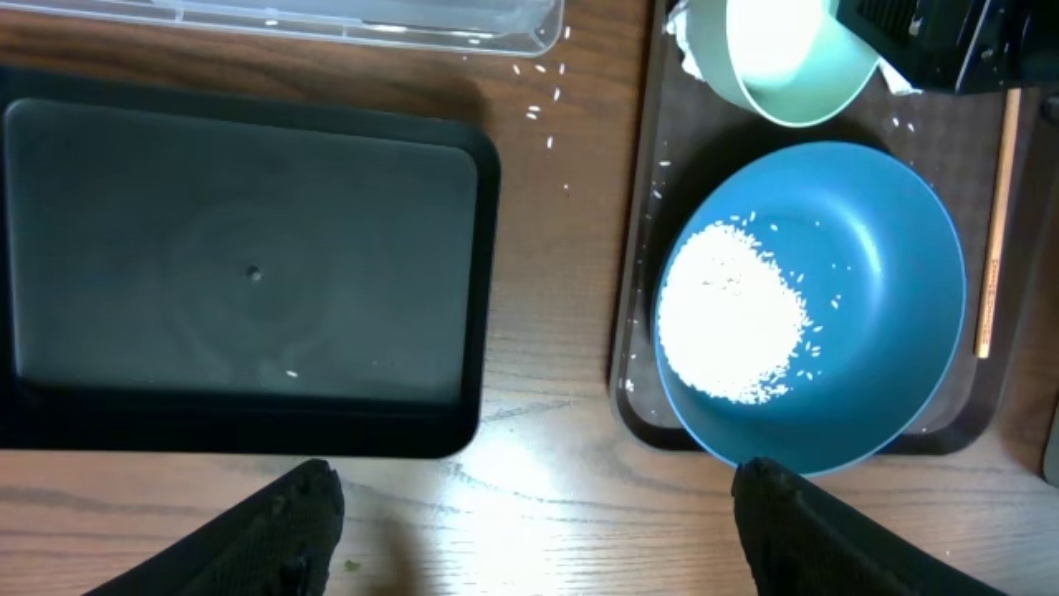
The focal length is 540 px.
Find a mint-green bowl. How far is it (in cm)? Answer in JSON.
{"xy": [785, 63], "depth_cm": 32.8}
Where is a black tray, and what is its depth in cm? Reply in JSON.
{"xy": [249, 245], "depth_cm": 30.1}
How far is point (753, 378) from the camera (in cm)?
36.3
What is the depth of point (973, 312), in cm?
38.4
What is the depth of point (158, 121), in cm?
28.2
